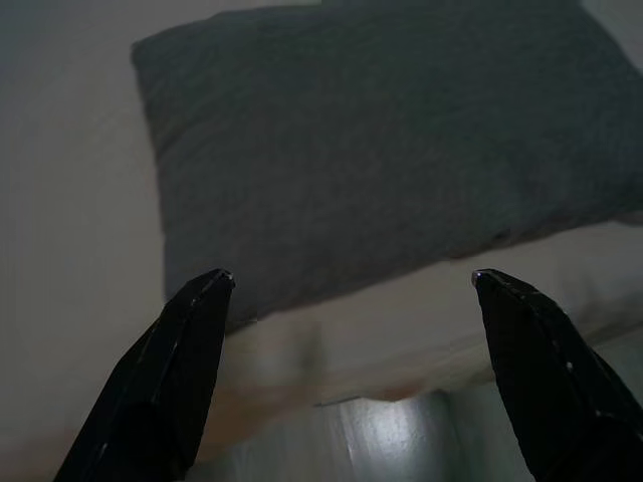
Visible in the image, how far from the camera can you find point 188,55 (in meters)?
0.33

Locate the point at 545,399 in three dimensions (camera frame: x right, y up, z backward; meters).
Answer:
(0.042, -0.031, -0.078)

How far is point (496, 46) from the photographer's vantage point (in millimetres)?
300

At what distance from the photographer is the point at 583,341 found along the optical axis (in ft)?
0.25

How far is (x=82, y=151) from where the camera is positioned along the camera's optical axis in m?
0.41

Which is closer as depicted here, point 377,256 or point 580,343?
point 580,343

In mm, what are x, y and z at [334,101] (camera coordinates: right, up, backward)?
(5, 96, -284)

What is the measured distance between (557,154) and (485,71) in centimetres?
7.7

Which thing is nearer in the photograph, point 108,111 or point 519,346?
point 519,346

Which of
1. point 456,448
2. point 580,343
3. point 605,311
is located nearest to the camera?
point 580,343

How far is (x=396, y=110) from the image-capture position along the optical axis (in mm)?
278

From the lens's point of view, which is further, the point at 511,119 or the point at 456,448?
the point at 456,448

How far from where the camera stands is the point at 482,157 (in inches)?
10.60

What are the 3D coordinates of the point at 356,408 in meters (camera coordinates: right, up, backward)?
(0.054, -0.307, -0.744)

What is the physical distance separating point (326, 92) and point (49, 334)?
30.6cm

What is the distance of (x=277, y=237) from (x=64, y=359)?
0.23m

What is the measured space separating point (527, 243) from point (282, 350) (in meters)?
0.22

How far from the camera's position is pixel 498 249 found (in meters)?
0.34

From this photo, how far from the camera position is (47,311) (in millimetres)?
353

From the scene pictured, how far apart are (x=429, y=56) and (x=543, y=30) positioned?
0.10 metres

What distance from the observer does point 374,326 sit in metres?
0.32

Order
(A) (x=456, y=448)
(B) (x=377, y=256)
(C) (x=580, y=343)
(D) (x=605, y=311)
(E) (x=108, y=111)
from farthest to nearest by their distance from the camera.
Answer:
(A) (x=456, y=448) > (E) (x=108, y=111) > (D) (x=605, y=311) > (B) (x=377, y=256) > (C) (x=580, y=343)

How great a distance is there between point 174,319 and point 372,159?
208 millimetres
